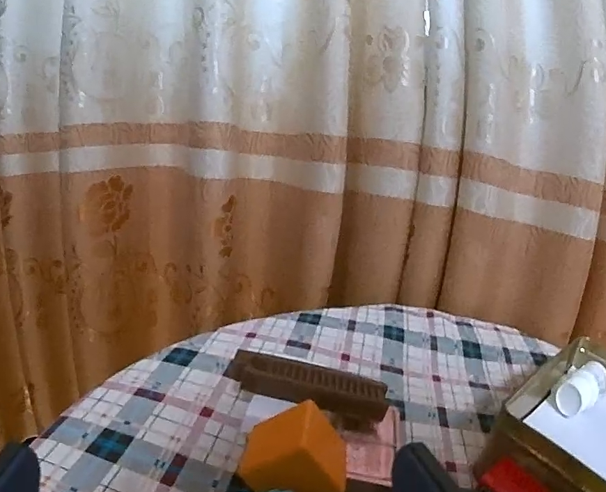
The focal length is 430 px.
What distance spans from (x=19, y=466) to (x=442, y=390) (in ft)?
1.04

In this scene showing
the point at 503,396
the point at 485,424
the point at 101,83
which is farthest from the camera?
the point at 101,83

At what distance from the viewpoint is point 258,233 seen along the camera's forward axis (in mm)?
577

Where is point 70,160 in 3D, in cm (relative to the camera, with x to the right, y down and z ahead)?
(-30.1, -12.7, 50.2)

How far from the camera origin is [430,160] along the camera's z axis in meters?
0.46

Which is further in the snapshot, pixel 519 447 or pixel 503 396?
pixel 503 396

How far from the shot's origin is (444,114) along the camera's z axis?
0.45 m

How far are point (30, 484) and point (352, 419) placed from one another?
0.20 meters

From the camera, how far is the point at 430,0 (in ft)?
1.37

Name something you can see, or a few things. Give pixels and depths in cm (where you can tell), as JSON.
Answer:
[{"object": "brown comb", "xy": [314, 390]}, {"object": "orange block", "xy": [297, 459], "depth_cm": 17.6}]

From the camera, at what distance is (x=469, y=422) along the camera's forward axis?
284 millimetres

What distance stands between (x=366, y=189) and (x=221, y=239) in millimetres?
180

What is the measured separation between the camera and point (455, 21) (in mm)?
416

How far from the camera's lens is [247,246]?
575 mm

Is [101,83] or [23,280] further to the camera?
[23,280]

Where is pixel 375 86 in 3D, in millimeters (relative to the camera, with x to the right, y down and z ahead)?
(88, -183, 462)

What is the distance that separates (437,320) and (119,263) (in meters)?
0.44

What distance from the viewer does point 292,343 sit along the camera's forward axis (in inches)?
13.74
